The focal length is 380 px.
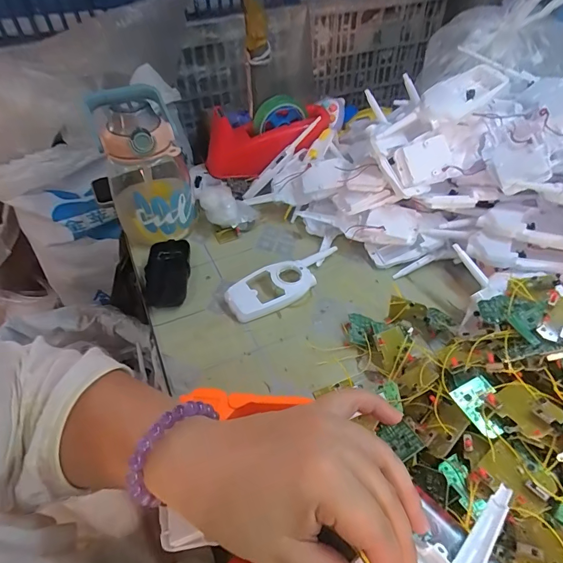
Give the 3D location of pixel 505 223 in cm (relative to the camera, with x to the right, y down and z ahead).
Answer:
(24.7, -6.5, 42.2)

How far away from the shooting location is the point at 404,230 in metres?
0.492

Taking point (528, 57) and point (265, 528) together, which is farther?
point (528, 57)

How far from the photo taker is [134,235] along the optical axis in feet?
1.872

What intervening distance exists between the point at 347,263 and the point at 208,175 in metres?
0.287

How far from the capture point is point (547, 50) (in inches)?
24.84

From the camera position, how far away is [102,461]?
0.261m

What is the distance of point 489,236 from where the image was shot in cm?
43.6

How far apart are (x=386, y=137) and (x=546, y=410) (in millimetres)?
347

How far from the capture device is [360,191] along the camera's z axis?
1.646 ft

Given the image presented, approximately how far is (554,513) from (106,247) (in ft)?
2.544

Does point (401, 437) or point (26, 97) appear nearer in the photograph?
point (401, 437)

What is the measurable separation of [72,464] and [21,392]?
6.5cm

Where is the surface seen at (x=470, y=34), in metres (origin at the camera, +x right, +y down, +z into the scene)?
(0.319, -0.418, 0.646)

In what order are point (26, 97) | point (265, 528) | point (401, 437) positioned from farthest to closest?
1. point (26, 97)
2. point (401, 437)
3. point (265, 528)

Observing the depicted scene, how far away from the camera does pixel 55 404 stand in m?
0.254

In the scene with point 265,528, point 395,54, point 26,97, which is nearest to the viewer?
point 265,528

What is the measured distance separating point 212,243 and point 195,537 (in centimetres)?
39.5

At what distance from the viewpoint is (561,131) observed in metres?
0.447

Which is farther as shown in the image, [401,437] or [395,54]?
[395,54]

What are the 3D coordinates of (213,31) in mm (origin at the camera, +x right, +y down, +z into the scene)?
(-165, -603, 921)

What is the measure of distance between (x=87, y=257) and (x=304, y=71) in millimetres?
819

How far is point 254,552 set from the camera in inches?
6.61
